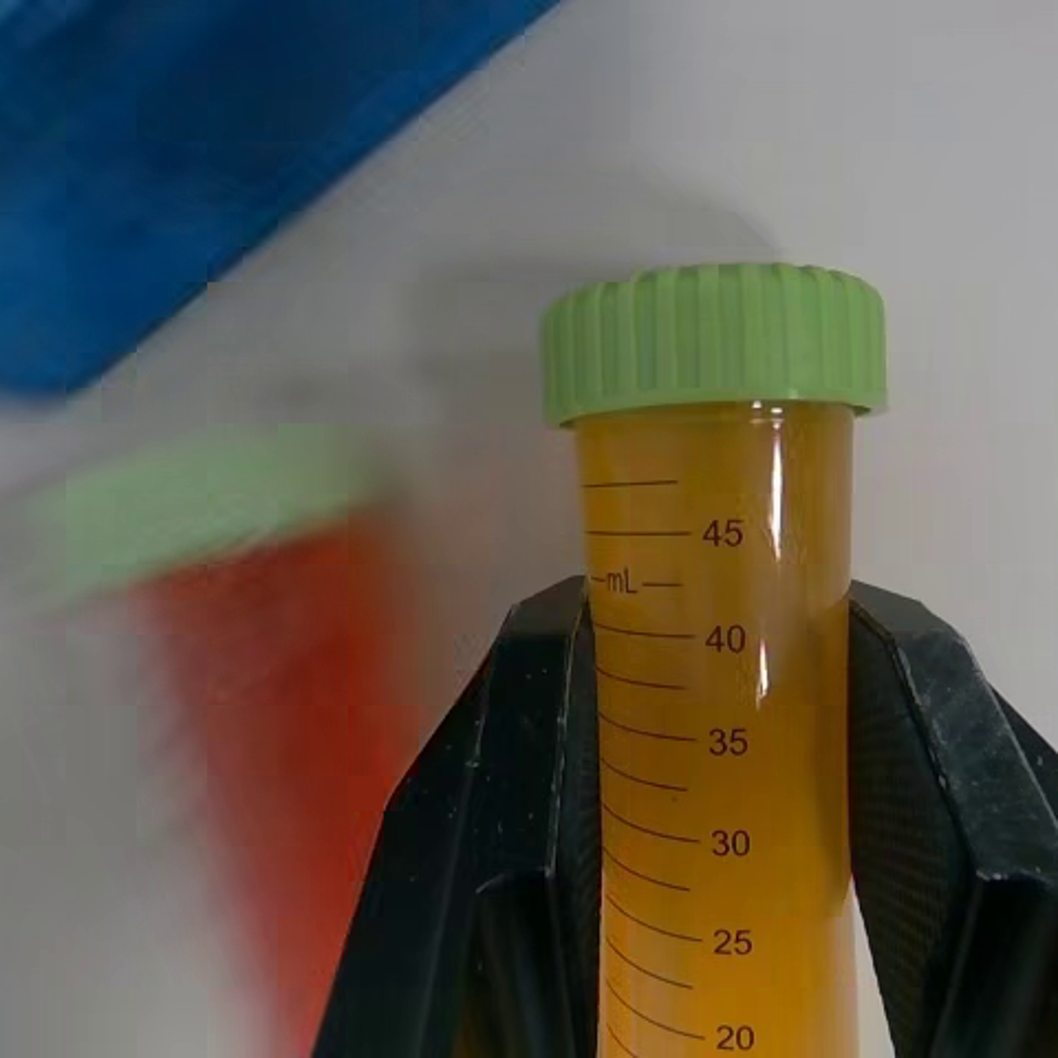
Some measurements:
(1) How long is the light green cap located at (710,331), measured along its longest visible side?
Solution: Looks like 1.3 in.
